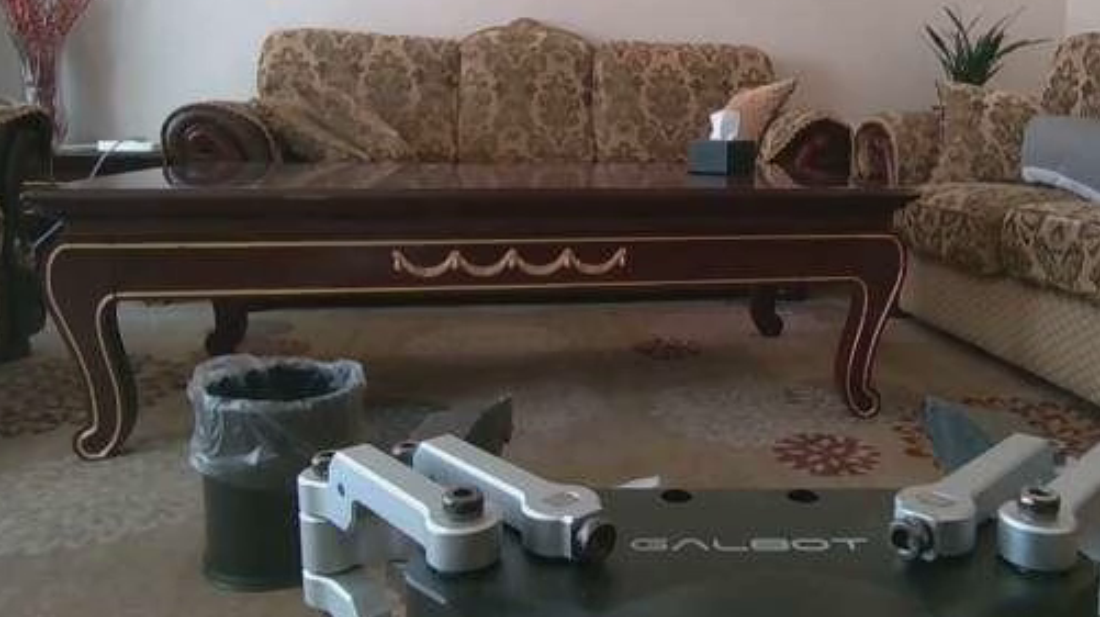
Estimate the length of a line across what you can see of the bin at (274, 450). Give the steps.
Physical size ≈ 34.2 cm
Endpoints: (267, 588), (279, 355)
Size in pixels = √((279 − 267)² + (588 − 355)²) = 233 px
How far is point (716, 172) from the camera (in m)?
2.08
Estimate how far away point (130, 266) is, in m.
1.55
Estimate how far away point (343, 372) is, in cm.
132.5
